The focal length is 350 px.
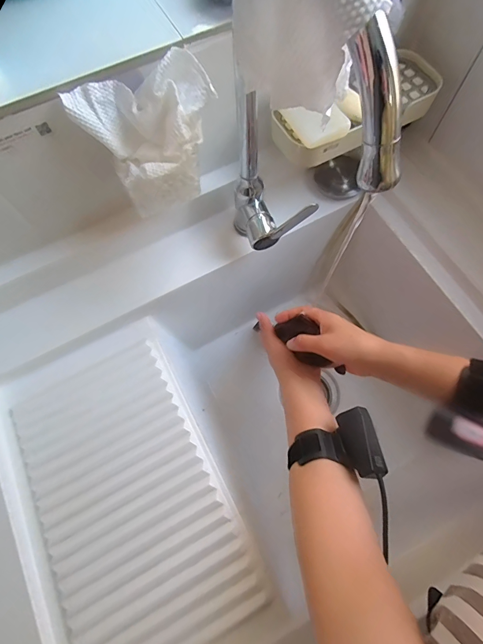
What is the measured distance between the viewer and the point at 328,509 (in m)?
0.334

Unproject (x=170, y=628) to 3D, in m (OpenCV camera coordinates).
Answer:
(-0.081, 0.353, 0.401)

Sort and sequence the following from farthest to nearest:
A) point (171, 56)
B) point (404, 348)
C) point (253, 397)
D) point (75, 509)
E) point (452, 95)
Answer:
point (253, 397) → point (452, 95) → point (75, 509) → point (404, 348) → point (171, 56)

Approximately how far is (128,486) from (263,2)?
0.513 metres

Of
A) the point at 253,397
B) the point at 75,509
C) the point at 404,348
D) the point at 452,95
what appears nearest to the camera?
the point at 404,348

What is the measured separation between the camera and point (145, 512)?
442 millimetres

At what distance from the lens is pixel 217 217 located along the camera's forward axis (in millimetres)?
542

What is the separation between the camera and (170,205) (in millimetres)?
445

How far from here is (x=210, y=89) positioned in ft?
1.213

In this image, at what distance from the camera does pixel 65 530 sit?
424mm

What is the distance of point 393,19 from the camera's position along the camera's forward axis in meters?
0.422

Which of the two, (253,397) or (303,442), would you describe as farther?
(253,397)

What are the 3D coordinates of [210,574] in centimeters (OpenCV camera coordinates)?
(-3.6, 29.7, 41.0)

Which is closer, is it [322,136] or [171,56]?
[171,56]

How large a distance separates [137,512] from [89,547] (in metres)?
0.063

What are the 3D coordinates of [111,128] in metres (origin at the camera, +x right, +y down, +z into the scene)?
(-0.137, -0.203, 0.366)

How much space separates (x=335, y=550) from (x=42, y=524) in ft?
1.137

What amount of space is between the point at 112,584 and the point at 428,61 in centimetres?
78.0

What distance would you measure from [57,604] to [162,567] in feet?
0.375

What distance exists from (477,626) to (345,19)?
0.345 meters

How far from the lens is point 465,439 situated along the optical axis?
34.8cm

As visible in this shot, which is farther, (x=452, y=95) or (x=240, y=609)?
(x=452, y=95)

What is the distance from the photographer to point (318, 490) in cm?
34.7
